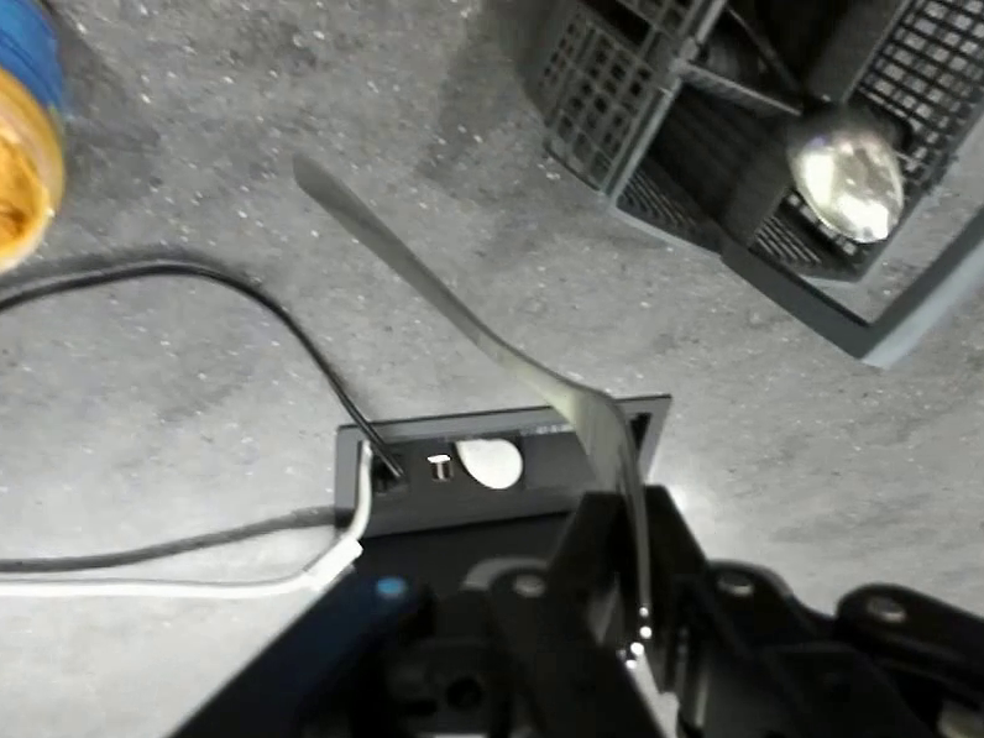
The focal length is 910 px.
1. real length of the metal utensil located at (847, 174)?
About 0.056 m.
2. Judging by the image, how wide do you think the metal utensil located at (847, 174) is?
About 0.039 m.
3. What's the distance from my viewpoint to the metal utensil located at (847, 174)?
About 0.353 m.
